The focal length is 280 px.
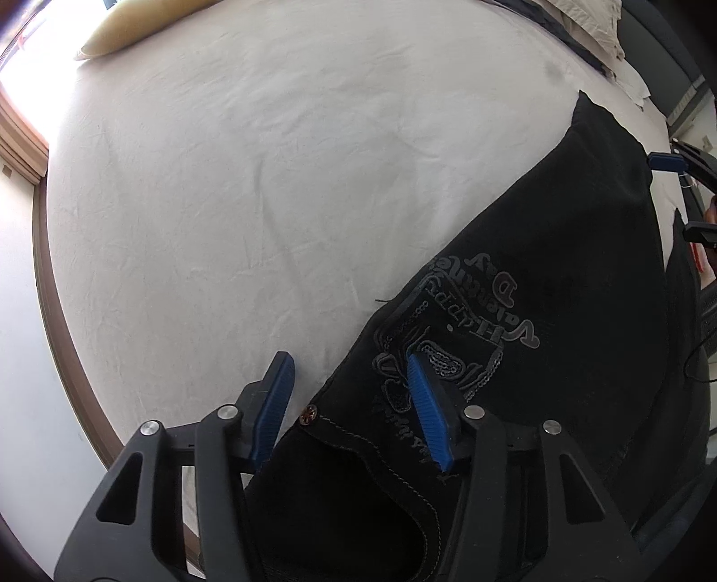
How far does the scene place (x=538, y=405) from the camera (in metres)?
0.118

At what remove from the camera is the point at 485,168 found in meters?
0.160

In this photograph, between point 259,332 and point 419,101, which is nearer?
point 259,332

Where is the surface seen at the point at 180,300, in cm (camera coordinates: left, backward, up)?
(8.8, -12.3, -0.8)

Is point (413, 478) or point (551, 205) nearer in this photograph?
point (413, 478)

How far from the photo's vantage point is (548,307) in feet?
0.441

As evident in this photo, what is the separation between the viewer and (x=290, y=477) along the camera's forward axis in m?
0.104

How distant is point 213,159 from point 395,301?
0.465 feet

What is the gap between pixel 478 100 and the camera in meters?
0.184

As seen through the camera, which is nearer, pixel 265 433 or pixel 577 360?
pixel 265 433

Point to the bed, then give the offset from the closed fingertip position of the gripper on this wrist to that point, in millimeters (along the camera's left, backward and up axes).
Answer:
(268, 178), offset (47, -15, 96)

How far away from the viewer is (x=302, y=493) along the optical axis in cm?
10.1

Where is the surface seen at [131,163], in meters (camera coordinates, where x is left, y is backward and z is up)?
(0.168, -0.145, 0.093)

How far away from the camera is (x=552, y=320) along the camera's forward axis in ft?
0.435

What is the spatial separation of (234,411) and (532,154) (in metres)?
0.254

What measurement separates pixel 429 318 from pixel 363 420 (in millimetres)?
57

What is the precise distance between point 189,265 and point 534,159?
25.4 cm

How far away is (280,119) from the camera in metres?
0.160
